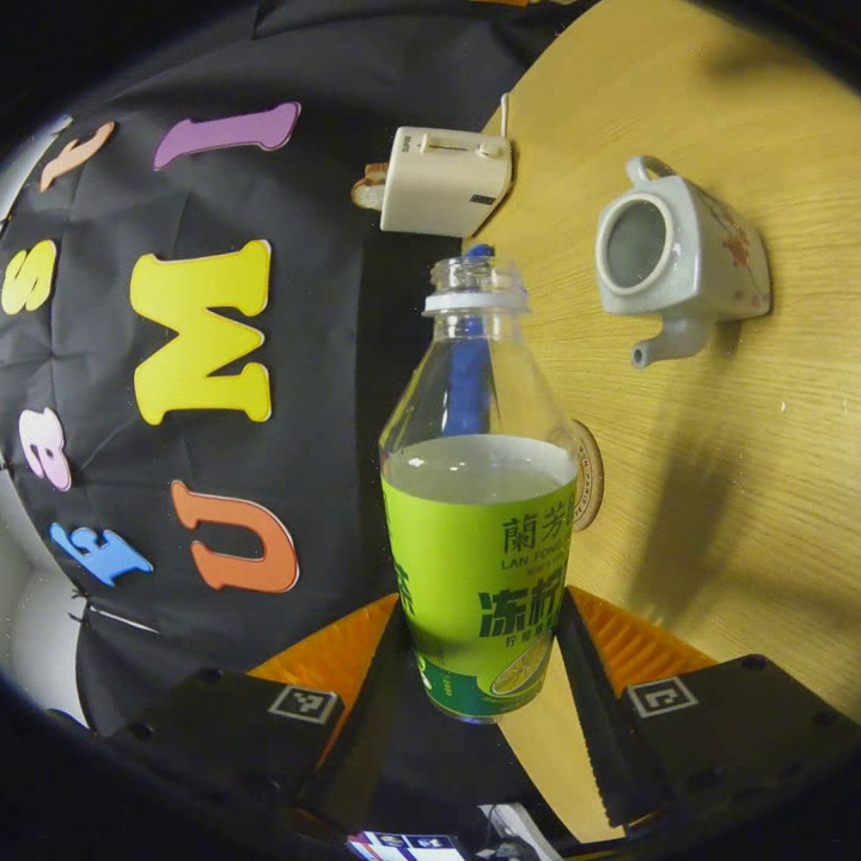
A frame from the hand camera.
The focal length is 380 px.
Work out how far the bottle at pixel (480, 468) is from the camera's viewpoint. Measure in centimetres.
9.2
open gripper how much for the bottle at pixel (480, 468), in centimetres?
5.1
